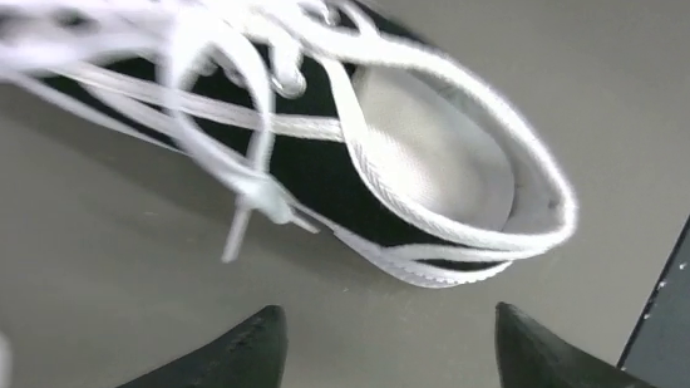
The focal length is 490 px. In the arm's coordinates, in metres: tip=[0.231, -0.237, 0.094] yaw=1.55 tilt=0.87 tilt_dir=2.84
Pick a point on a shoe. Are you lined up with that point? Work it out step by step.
Shoe: at (326, 134)
Going straight down, the gripper lands at: (336, 289)
Gap right in the picture ≈ -0.018 m
Gap up in the picture ≈ 0.054 m
Picture right, in the arm's axes = (cos(yaw), sin(yaw)) = (cos(1.55), sin(1.55)) = (0.021, 1.000)
Picture up, in the arm's axes = (-sin(yaw), cos(yaw)) = (-1.000, 0.021)
Move = gap right * picture right + gap up * picture up = -0.018 * (0.021, 1.000) + 0.054 * (-1.000, 0.021) = (-0.054, -0.017) m
Target = tip + move = (0.231, -0.237) + (-0.054, -0.017) = (0.177, -0.254) m
Distance to move = sqrt((-0.054)^2 + (-0.017)^2) = 0.057 m
Lined up (within 0.02 m)? 0.057 >= 0.02, so no
